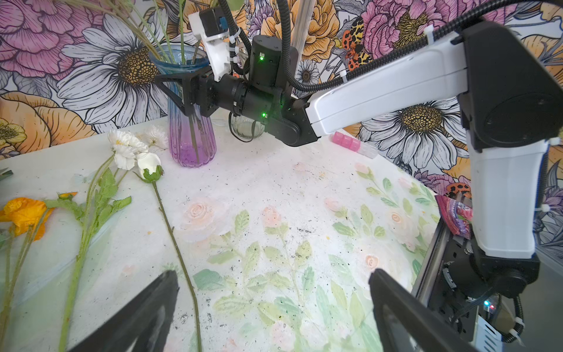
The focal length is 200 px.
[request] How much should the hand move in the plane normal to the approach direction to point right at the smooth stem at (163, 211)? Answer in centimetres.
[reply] 21.2 centimeters left, then 15.3 centimeters down
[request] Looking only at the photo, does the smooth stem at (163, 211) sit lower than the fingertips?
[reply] no
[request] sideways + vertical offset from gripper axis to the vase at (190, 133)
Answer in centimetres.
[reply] 17.3 centimeters left, then 3.7 centimeters down
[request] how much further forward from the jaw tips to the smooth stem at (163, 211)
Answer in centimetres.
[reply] 24.9 centimeters
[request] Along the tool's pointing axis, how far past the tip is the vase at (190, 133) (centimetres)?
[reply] 34.8 centimeters
